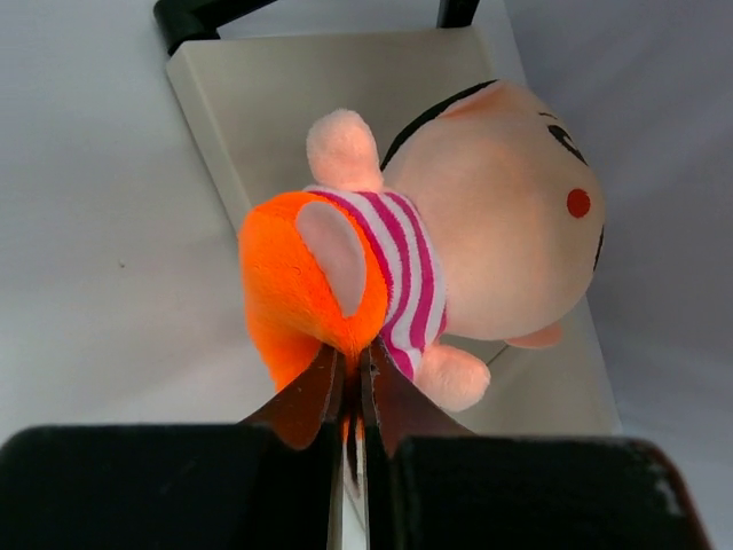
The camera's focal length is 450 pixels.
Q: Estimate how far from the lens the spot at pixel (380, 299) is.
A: I'd estimate 0.126 m.
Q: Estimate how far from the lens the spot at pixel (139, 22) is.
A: I'd estimate 0.210 m.
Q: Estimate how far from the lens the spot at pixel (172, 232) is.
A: I'd estimate 0.209 m.
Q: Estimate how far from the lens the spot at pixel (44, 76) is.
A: I'd estimate 0.184 m.
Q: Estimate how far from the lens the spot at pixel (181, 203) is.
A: I'd estimate 0.213 m.
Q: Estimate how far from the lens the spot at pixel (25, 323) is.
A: I'd estimate 0.171 m.
